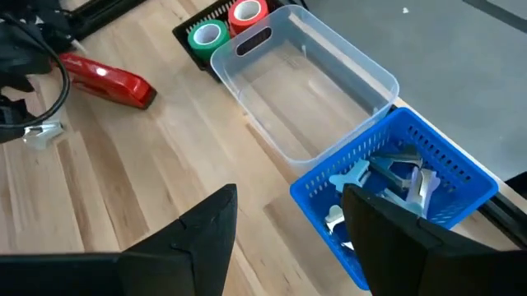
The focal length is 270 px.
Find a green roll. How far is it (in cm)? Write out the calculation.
Pixel: (209, 33)
Edges: (194, 52), (222, 21)
Span in the image = √((222 − 194)² + (52 − 21)²) = 42 px
Real span ≈ 6.4 cm
Depth = focal length × real span ÷ span in the image = 270 × 6.4 ÷ 42 = 41.1 cm
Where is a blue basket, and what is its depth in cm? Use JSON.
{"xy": [467, 188], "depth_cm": 25.5}
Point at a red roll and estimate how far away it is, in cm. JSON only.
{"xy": [240, 20], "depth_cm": 39.6}
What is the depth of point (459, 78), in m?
1.279
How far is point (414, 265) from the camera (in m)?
0.062
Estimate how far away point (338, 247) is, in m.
0.243
